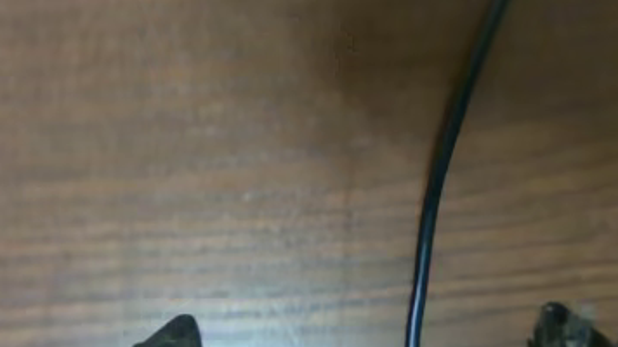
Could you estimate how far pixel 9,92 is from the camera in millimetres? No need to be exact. roughly 181 mm
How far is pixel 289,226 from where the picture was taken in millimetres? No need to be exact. roughly 179 mm
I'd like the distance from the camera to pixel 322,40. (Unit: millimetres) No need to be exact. roughly 175 mm
